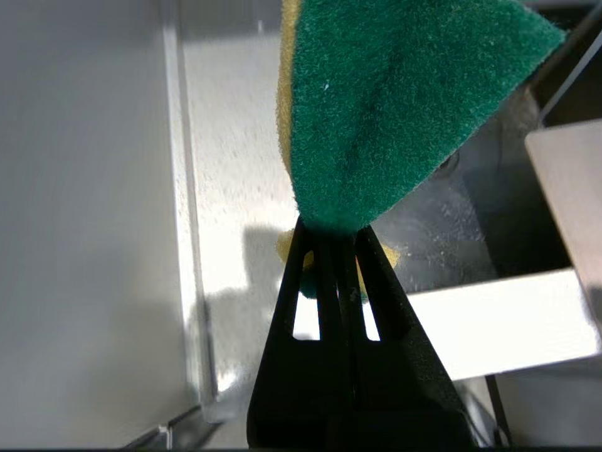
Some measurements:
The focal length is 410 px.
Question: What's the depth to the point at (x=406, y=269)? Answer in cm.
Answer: 71.5 cm.

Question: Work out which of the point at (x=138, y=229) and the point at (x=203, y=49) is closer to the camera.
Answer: The point at (x=138, y=229).

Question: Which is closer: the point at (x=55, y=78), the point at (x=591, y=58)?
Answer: The point at (x=55, y=78).

